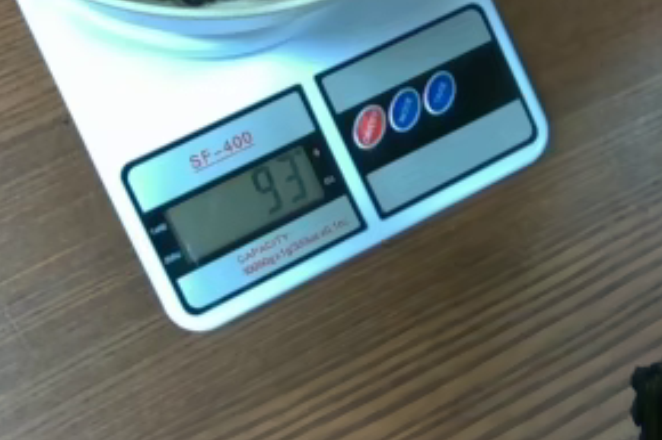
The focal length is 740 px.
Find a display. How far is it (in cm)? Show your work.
Location: (275, 188)
Edges: (179, 238), (313, 170)
Apparent size = sqrt((313 - 179)^2 + (238 - 170)^2) = 150 px
Actual size ≈ 5.1 cm
Depth = focal length * actual size / apparent size = 740 * 5.1 / 150 = 25.2 cm
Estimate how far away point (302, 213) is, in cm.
25.7
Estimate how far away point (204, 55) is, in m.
0.25
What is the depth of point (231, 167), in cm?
25.4
